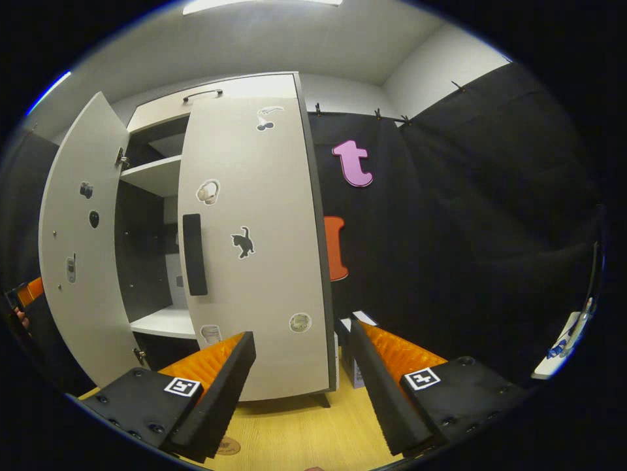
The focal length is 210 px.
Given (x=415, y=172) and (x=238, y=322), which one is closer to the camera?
(x=238, y=322)

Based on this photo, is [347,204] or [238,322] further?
[347,204]

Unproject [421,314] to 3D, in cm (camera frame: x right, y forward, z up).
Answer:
(61.6, 97.9, -49.2)

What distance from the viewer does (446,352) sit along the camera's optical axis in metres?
0.830

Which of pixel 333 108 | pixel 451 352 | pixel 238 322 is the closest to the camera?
pixel 238 322

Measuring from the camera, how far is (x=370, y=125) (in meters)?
1.036

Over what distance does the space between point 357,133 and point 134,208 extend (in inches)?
43.91

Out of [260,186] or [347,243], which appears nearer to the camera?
[260,186]

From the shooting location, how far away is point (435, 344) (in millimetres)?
912

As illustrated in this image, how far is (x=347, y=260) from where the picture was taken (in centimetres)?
94.7

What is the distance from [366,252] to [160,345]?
0.968 metres

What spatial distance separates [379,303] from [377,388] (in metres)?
0.984

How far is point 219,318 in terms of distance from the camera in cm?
32.9

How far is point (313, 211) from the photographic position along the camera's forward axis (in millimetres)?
378

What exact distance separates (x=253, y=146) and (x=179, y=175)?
162 millimetres

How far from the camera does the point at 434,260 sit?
3.182ft

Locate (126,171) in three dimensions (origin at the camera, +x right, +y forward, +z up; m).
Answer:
(-0.528, 0.389, 0.219)

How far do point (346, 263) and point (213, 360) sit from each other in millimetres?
885

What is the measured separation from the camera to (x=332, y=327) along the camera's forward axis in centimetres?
36.6

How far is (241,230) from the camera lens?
35.0 centimetres

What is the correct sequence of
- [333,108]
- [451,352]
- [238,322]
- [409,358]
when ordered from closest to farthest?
[409,358], [238,322], [451,352], [333,108]

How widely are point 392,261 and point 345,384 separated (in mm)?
670

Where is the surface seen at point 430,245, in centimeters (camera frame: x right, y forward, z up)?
(63.5, 99.9, -5.7)
